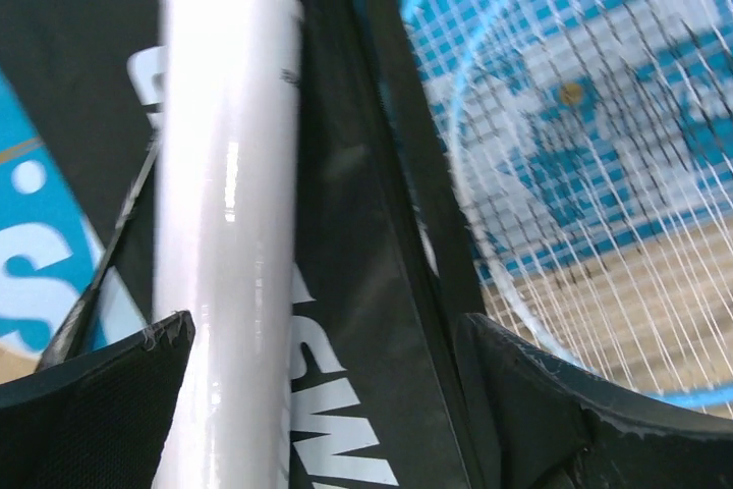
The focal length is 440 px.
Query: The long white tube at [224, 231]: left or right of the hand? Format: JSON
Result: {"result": "left"}
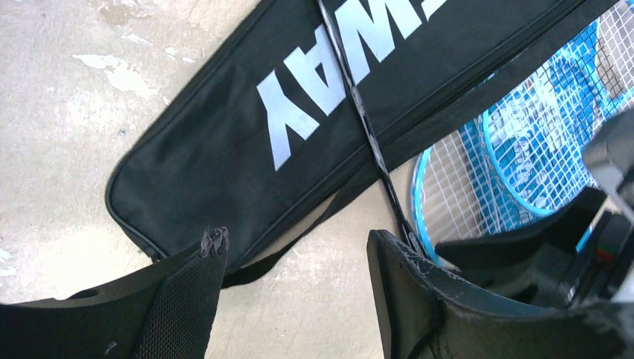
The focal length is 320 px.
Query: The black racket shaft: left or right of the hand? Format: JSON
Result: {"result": "right"}
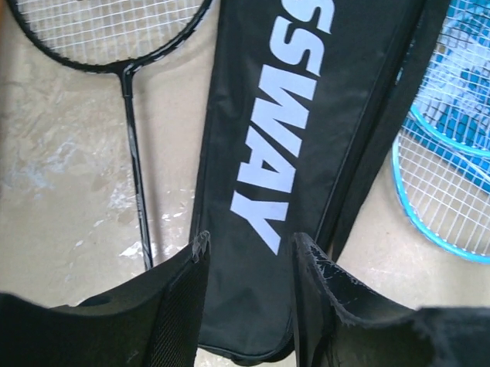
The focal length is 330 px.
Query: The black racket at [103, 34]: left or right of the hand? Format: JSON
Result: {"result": "left"}
